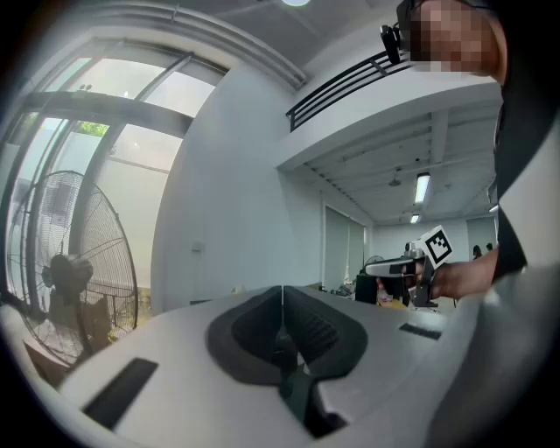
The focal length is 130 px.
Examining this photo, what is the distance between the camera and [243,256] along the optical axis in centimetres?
132.1

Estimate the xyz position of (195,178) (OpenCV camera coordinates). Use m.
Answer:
(-0.789, -0.407, 1.067)

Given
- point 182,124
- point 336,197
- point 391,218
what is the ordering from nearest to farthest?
1. point 182,124
2. point 336,197
3. point 391,218

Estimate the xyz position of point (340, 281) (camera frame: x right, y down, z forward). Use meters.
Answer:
(1.677, 1.641, 3.326)

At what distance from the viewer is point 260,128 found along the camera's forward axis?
1.631 meters

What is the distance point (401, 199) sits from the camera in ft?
9.105

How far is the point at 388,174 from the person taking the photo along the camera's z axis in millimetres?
1946

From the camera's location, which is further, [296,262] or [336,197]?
[336,197]

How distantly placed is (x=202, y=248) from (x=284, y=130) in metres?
2.169

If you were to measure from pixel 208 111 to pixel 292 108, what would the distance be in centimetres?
151.0

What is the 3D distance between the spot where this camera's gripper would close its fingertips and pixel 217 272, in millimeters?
1250

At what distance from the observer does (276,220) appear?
5.494 ft

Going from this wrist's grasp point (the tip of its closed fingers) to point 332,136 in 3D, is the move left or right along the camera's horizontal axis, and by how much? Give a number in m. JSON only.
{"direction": "right", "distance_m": 0.519}

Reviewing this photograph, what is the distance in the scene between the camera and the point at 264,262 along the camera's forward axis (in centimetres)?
148.6

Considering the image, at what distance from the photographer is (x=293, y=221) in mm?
1881

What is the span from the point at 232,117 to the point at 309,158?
111.1 centimetres

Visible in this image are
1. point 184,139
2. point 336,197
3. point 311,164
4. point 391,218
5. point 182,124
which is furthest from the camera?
point 391,218

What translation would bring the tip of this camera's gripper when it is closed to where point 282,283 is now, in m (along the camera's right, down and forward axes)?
(0.011, 0.735, 1.521)

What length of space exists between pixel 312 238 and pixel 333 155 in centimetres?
136.6

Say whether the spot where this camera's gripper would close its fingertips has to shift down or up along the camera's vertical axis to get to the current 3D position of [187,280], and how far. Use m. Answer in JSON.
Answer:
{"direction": "down", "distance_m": 0.442}

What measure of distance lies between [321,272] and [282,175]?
181.0 centimetres

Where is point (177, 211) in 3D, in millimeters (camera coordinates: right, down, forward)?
(-877, -97, 949)

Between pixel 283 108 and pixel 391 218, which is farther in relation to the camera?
pixel 391 218

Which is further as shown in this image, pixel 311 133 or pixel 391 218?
pixel 391 218

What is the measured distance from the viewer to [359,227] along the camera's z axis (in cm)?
457.6

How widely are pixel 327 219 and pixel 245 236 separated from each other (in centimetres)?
211.8

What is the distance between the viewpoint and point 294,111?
6.272 ft
